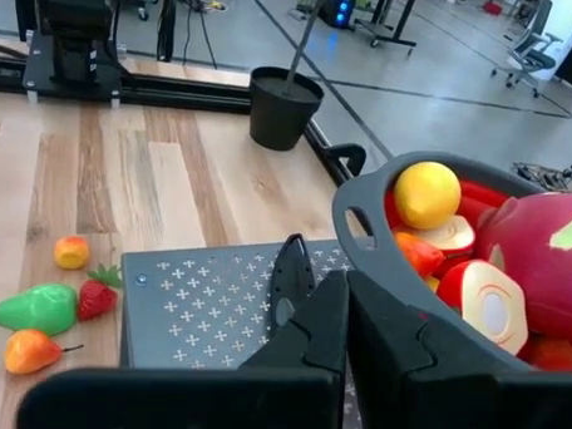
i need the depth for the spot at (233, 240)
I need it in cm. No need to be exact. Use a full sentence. Seen from the camera, the spot at (233, 240) lies at a depth of 49 cm.
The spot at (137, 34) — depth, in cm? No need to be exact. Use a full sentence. The spot at (137, 34) is at a depth of 298 cm.
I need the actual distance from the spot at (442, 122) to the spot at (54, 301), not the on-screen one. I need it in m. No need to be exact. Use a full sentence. Measured point to point, the spot at (442, 122) and the spot at (54, 301) are 3.73 m apart.
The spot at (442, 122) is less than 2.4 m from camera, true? No.
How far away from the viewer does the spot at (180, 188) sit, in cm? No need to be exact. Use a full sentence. The depth of the spot at (180, 188) is 54 cm.
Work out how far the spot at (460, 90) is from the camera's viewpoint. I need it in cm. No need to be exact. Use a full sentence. The distance from the camera to the spot at (460, 90) is 452 cm.
